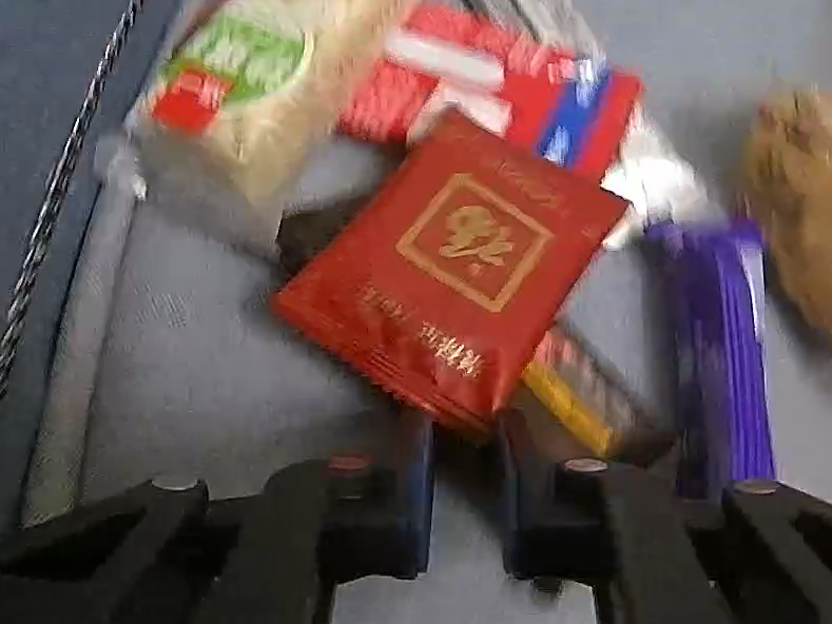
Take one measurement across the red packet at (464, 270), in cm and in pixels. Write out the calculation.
Actual size ≈ 5.1 cm
Edges: (363, 209), (550, 322)
Size in pixels = sqrt((550 - 363)^2 + (322 - 209)^2) = 218 px
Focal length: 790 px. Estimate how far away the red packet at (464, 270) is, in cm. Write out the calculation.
Depth = focal length * actual size / size in pixels = 790 * 5.1 / 218 = 18.5 cm
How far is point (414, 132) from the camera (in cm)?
21.6
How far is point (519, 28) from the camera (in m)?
0.26
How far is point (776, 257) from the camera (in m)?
0.23
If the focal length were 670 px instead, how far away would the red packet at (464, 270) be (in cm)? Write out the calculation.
Depth = focal length * actual size / size in pixels = 670 * 5.1 / 218 = 15.7 cm
